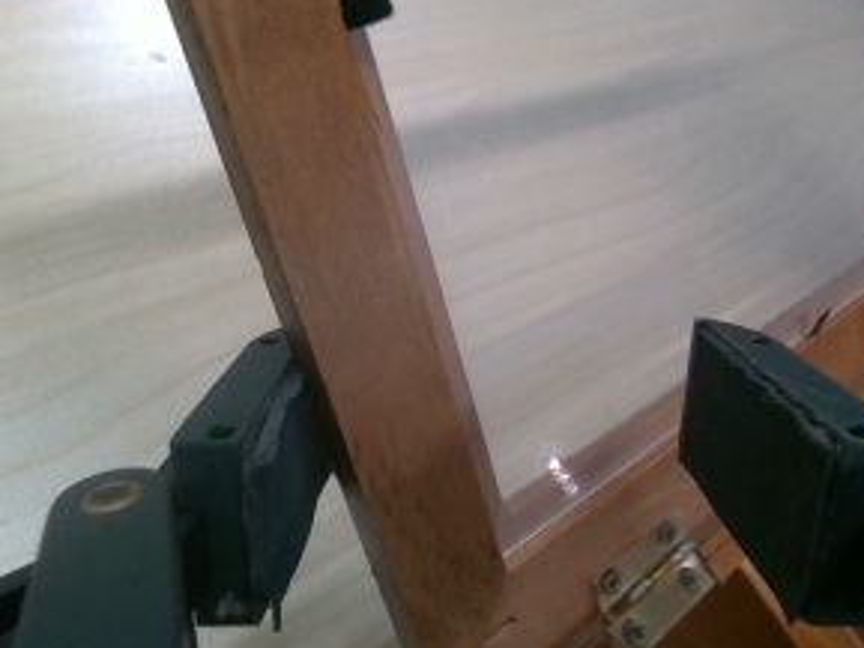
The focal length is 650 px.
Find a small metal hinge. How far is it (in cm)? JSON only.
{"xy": [656, 580], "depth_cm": 9.7}
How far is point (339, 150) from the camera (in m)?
0.07
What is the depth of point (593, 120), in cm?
26.4
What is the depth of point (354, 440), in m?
0.07
